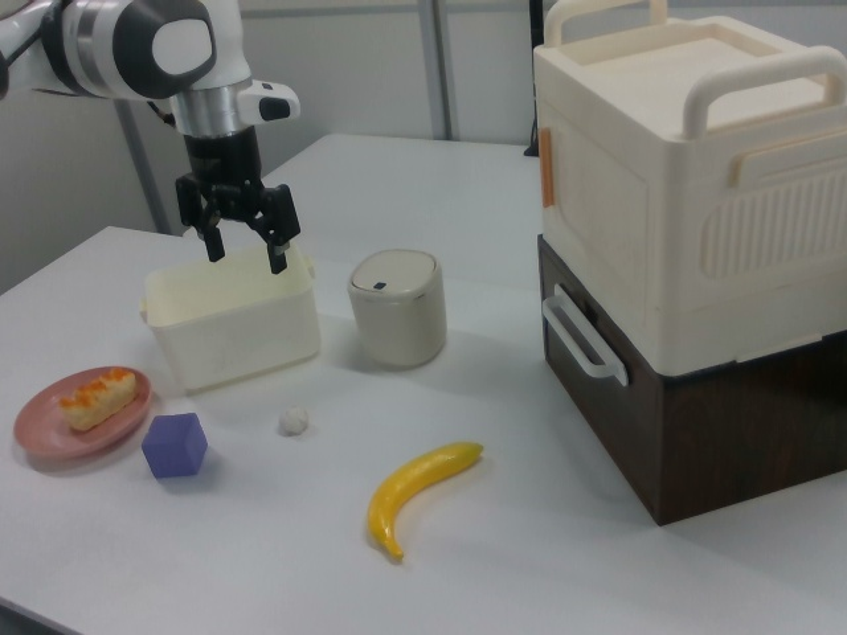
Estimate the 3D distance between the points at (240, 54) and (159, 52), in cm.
12.3
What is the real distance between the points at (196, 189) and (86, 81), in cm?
20.2
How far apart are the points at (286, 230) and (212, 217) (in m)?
0.099
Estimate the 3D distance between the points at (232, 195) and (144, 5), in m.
0.232
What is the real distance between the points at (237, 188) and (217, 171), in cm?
3.5
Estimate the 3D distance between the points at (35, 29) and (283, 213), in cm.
28.9
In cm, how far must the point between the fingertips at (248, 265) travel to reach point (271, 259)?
5.2
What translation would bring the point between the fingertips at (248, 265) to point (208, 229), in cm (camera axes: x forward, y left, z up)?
-0.5, 4.5, 4.2
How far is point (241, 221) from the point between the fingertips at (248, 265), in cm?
6.4
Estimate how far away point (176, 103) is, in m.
0.816
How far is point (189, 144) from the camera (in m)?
0.846
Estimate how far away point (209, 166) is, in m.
0.847
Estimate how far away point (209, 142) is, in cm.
84.4
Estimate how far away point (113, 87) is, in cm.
72.8
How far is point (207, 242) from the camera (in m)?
0.944
